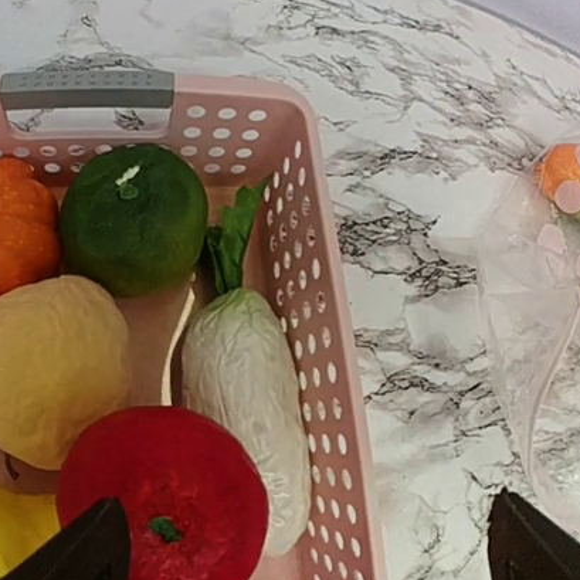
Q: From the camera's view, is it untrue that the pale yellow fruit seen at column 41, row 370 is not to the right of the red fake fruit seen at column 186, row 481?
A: No
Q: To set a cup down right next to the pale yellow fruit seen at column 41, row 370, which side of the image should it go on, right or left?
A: Left
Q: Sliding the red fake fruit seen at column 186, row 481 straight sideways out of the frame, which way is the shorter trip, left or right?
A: Left
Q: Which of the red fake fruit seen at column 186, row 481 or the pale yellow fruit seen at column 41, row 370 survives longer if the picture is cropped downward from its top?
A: The red fake fruit
